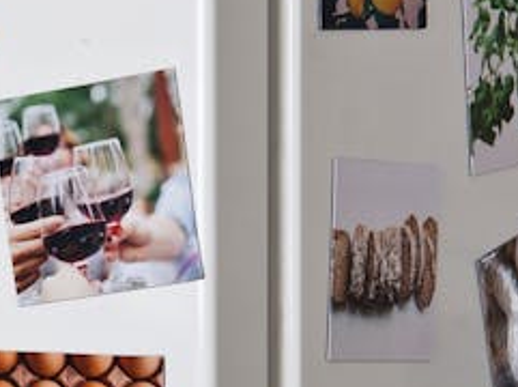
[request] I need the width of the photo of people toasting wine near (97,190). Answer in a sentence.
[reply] I'd say 6.9 cm.
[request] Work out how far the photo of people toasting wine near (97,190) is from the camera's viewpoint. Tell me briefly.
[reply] 91.4 cm or so.
